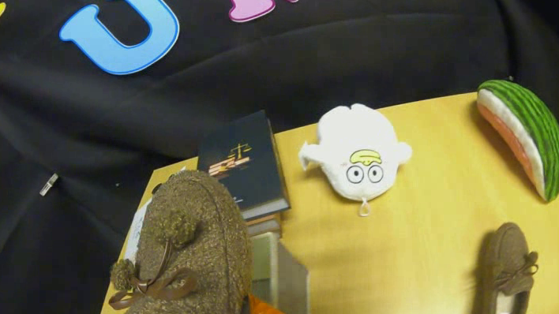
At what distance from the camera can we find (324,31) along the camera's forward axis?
58.0 centimetres

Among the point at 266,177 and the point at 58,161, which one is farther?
the point at 58,161

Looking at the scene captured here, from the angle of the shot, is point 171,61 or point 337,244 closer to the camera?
point 337,244

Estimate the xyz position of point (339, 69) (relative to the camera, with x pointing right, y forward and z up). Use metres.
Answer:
(0.167, 0.656, 0.272)

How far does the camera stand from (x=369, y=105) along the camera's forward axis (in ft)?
2.393

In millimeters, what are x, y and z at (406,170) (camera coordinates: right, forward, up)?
(254, 474, -20)

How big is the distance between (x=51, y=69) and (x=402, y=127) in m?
1.010

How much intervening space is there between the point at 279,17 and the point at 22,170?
1.076 m

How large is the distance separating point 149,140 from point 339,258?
70.8cm

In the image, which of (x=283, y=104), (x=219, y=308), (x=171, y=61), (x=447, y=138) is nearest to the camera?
(x=219, y=308)

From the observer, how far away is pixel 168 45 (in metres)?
0.580

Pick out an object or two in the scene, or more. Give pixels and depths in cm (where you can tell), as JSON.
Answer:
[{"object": "dark book", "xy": [246, 163], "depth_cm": 46.2}, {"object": "white plush", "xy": [356, 154], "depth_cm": 41.3}, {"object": "light wooden table", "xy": [419, 270], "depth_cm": 31.6}, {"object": "watermelon-slice toy", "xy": [526, 136]}]

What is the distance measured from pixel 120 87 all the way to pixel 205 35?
12.21 inches

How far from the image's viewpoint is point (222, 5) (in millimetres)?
520

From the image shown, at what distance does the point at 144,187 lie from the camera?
3.079ft

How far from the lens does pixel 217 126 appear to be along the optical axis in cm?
77.5

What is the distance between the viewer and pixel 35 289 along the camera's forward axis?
1.592ft

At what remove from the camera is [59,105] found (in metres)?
0.619
